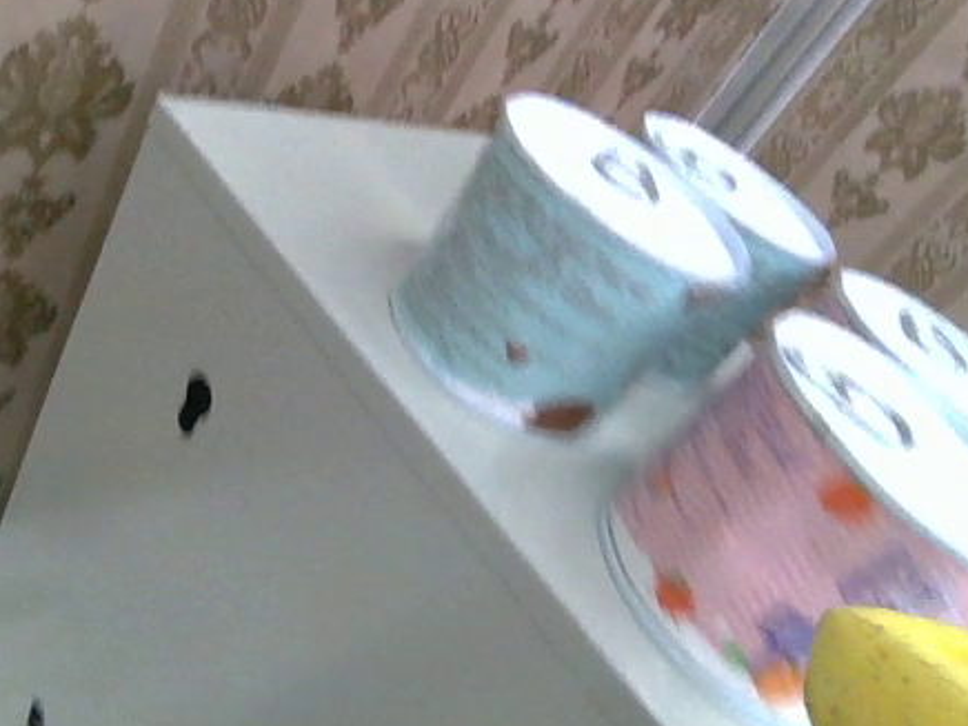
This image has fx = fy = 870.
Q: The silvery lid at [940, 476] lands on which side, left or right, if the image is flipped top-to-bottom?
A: right
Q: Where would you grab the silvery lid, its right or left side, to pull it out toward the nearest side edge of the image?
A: right
